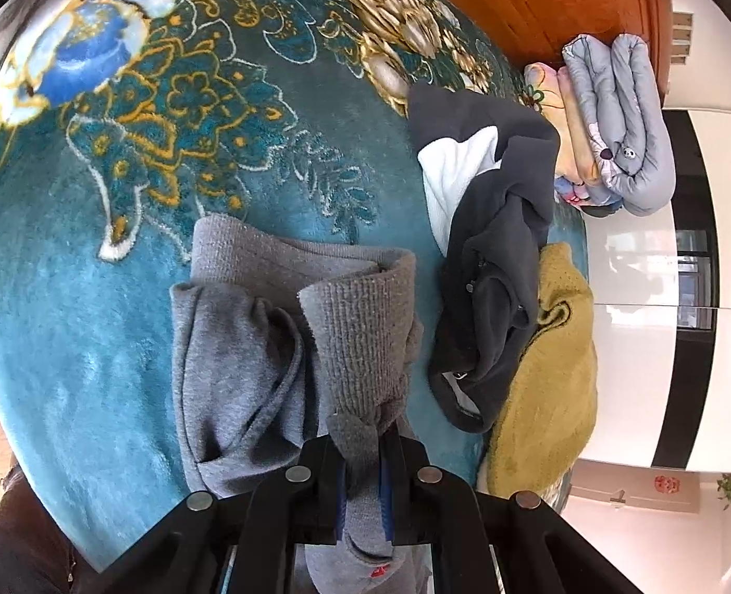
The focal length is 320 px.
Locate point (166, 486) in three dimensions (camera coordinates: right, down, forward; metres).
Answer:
(-0.109, 0.102, 0.128)

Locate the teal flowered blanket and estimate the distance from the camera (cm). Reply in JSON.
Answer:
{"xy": [92, 299], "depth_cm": 11.3}

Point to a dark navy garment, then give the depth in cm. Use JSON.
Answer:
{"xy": [499, 272], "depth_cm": 25.9}

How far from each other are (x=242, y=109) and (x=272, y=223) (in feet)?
0.27

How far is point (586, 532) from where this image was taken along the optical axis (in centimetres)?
165.2

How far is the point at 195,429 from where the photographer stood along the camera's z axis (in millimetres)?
116

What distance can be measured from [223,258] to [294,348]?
56 millimetres

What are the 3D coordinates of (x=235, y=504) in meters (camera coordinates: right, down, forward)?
(-0.033, 0.052, 0.064)

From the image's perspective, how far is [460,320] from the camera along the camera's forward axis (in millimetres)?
300

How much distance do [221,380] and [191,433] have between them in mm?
29

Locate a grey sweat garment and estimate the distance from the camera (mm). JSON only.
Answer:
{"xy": [248, 351], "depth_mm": 129}

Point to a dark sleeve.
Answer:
(4, 559)

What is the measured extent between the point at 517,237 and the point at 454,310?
9.5 centimetres

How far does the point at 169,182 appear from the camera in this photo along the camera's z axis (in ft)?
0.47

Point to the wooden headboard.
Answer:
[561, 1]

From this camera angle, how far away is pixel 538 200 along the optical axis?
262 millimetres

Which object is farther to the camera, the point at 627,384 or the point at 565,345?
the point at 627,384

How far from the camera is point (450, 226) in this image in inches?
11.78

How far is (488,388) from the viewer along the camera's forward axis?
12.47 inches

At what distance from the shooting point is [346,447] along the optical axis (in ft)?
0.29

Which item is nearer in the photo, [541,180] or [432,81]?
[541,180]

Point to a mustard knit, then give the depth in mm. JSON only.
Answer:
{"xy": [546, 377], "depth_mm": 343}

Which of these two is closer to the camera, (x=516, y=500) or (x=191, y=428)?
(x=516, y=500)
